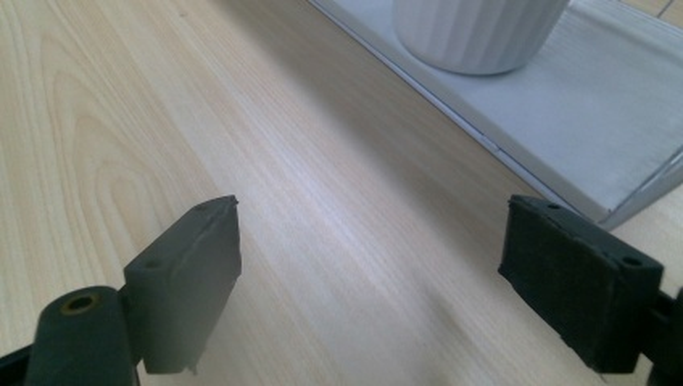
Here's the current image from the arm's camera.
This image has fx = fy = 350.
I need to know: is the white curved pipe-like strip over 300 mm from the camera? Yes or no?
This photo doesn't show any white curved pipe-like strip.
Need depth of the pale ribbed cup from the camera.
The pale ribbed cup sits about 151 mm away.
